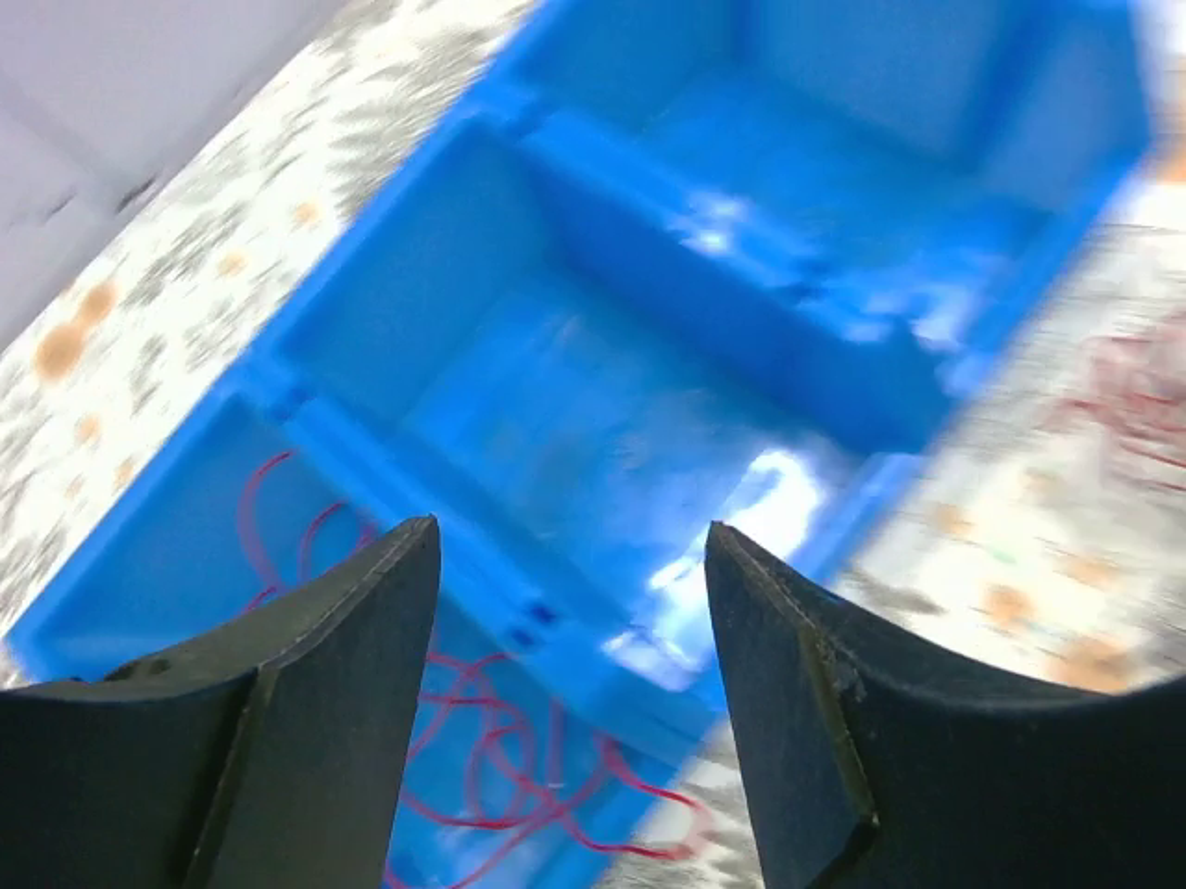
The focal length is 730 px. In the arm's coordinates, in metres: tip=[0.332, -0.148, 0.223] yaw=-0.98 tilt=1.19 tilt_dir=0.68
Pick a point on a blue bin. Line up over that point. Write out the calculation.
Blue bin: at (697, 269)
Going straight down, the gripper lands at: (679, 614)
Gap right in the image ~ 0.021 m
Gap up in the image ~ 0.136 m
Image right, in the arm's axes = (cos(yaw), sin(yaw)) = (cos(-0.98), sin(-0.98)) = (0.557, -0.830)
Image up, in the arm's axes = (-sin(yaw), cos(yaw)) = (0.830, 0.557)
Move = gap right * image right + gap up * image up = 0.021 * (0.557, -0.830) + 0.136 * (0.830, 0.557) = (0.125, 0.058) m
Target = tip + move = (0.332, -0.148) + (0.125, 0.058) = (0.457, -0.090) m
Length of the move = sqrt(0.125**2 + 0.058**2) = 0.138 m
Lined up already (within 0.02 m)? 0.138 >= 0.02, so no
